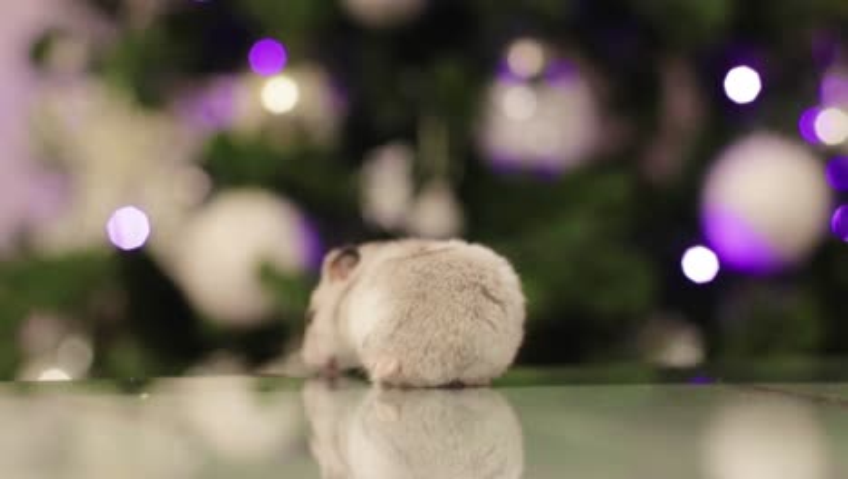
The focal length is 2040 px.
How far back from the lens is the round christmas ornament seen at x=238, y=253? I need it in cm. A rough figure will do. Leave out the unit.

114

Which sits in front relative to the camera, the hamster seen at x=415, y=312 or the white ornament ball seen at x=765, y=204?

hamster

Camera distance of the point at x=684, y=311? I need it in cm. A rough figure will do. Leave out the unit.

126

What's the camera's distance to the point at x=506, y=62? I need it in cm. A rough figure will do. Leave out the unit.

120

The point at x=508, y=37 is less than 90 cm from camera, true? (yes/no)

No.

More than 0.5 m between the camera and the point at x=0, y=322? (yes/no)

Yes.

